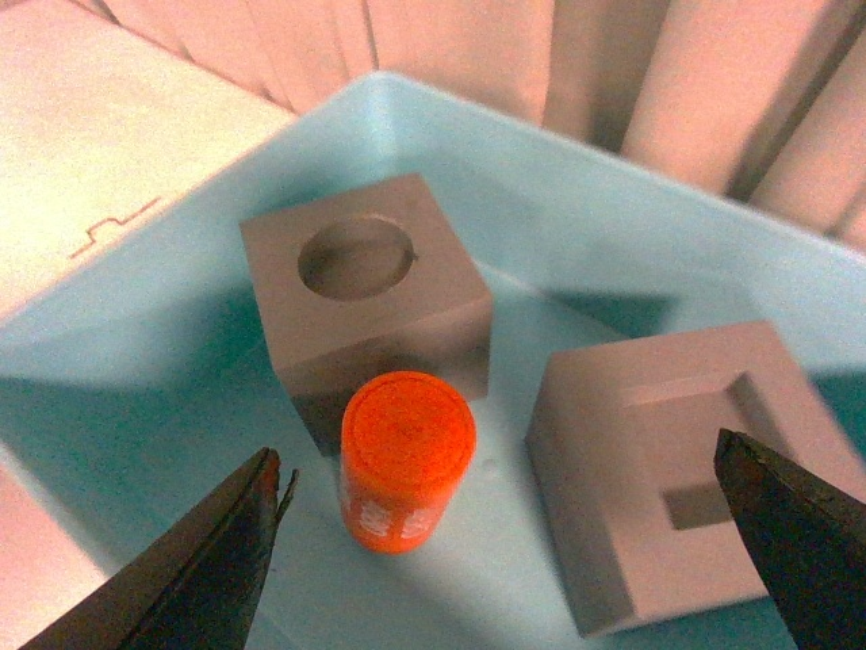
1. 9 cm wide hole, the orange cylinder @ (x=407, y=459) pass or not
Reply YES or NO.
YES
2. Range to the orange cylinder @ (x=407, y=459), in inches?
6.7 in
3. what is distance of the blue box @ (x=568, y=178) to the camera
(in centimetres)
26.0 cm
